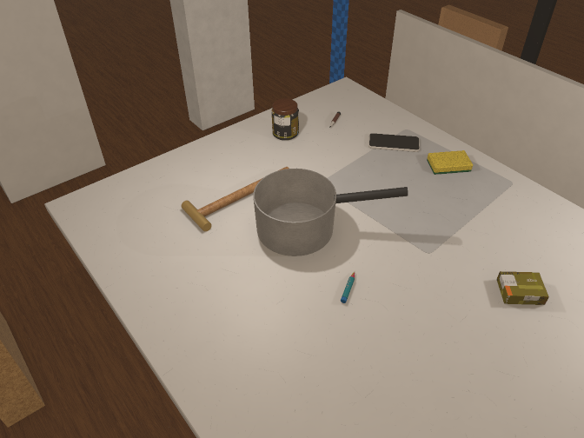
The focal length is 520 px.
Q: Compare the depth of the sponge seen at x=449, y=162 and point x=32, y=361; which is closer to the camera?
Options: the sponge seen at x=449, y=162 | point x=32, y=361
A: the sponge seen at x=449, y=162
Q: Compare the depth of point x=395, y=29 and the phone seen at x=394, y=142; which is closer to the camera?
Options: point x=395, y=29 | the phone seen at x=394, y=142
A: the phone seen at x=394, y=142
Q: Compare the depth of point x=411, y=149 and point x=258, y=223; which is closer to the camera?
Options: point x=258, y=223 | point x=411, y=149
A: point x=258, y=223
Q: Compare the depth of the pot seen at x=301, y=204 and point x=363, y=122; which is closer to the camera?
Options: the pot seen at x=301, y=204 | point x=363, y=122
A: the pot seen at x=301, y=204
